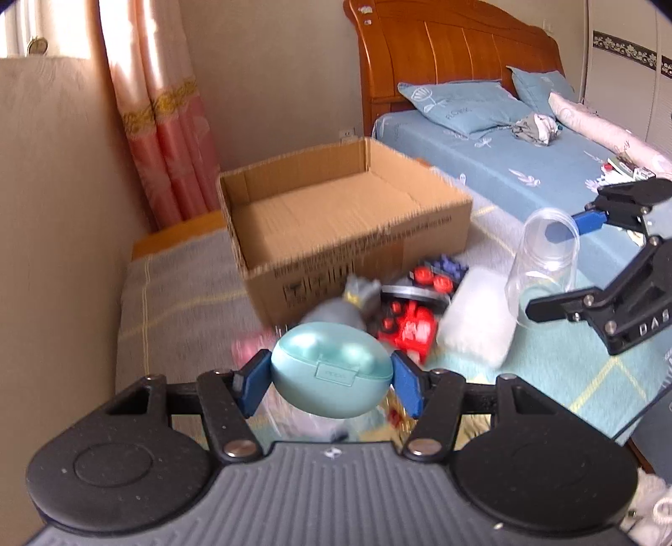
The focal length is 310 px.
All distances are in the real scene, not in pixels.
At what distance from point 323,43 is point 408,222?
4.124 ft

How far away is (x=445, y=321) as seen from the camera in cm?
25.4

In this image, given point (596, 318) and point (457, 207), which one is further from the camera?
point (457, 207)

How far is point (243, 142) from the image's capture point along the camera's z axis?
123.6cm

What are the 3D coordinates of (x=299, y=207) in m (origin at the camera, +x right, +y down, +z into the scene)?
(-0.047, -0.107, 0.438)

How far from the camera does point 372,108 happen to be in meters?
1.196

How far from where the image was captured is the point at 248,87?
3.559ft

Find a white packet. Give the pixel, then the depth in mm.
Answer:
[479,323], 236 mm

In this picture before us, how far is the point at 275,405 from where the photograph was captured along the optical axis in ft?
0.804

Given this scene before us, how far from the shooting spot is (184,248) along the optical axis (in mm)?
410

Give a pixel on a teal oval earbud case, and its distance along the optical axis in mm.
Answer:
[331, 370], 131 mm

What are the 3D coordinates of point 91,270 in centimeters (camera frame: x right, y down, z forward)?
(-30.1, -1.5, 30.7)

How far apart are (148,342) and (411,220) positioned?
0.990 feet

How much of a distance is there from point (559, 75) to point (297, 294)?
238.0 centimetres

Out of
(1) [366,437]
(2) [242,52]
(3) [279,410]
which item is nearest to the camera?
(1) [366,437]

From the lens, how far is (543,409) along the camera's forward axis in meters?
0.070

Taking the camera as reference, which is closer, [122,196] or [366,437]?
[366,437]

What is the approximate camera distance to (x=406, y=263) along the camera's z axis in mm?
325

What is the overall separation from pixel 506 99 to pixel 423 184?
1.316 m
